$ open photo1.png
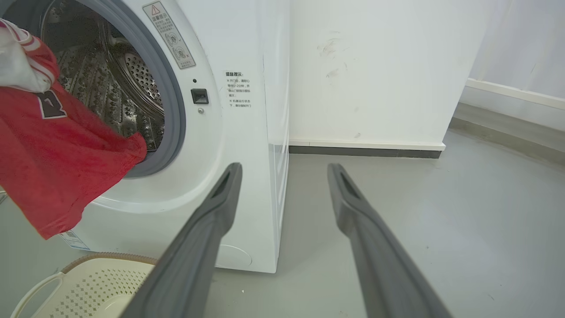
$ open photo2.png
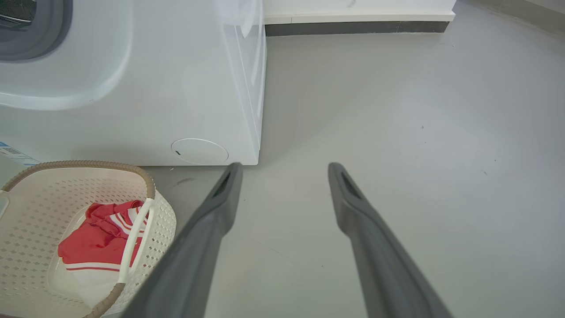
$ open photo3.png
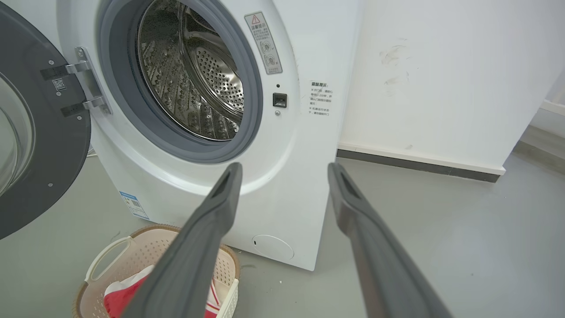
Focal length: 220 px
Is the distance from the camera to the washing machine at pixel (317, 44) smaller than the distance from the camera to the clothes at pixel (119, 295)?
yes
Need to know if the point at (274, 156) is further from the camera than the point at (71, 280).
no
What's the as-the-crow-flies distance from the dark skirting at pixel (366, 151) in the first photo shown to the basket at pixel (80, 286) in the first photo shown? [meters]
1.059
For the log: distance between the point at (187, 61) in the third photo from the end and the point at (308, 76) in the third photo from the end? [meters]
0.648
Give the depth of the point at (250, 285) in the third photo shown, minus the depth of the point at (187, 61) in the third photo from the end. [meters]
0.280
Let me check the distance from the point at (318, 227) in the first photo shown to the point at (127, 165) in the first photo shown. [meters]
0.558
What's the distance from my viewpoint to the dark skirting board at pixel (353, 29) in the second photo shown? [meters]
0.817
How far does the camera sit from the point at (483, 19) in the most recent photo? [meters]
0.627
